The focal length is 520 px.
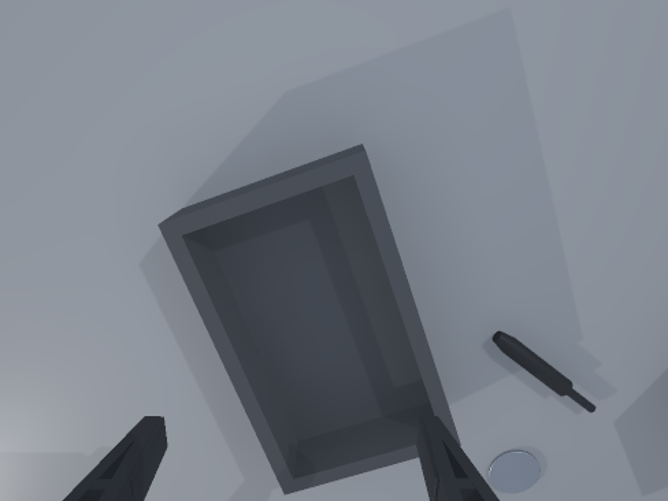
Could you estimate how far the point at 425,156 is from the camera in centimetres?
20.9

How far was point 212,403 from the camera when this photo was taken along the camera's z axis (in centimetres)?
24.0

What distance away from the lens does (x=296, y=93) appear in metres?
0.203

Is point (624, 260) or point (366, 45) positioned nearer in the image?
point (366, 45)

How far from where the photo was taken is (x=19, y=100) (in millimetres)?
205

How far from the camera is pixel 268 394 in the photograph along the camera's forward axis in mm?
223

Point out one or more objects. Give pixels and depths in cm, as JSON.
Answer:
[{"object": "plug", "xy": [540, 368], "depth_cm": 22.4}, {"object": "coin", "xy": [514, 471], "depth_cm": 24.6}, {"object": "tray", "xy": [312, 318], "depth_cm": 22.5}]

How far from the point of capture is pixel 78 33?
198 millimetres

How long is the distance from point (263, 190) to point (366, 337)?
0.083 meters

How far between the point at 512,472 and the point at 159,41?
24.4 centimetres

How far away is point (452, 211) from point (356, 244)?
4.1cm

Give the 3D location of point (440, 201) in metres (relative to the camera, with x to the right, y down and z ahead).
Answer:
(0.043, -0.020, 0.213)

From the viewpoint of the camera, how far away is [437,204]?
21.4cm

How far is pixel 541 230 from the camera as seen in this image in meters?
0.216

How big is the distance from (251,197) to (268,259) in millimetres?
40

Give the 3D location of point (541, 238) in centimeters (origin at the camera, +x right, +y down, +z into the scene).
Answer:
(8.6, -0.5, 21.7)
